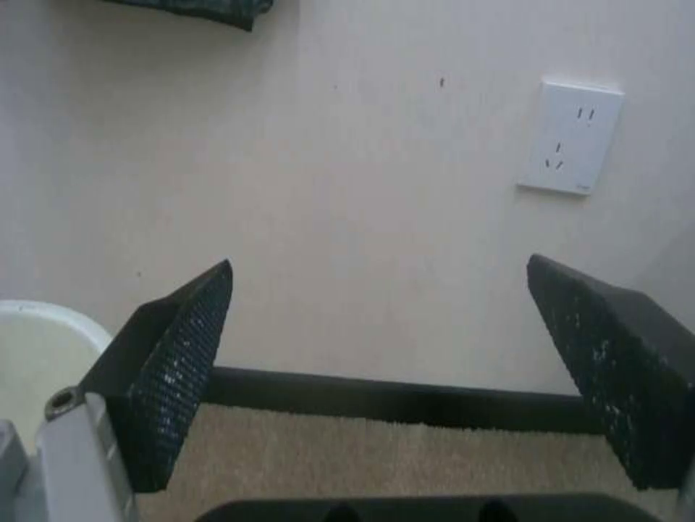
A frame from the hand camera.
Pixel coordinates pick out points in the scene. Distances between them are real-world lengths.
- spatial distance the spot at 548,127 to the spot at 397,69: 172 mm
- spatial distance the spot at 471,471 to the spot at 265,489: 288 mm
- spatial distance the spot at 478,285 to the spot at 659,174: 215 mm
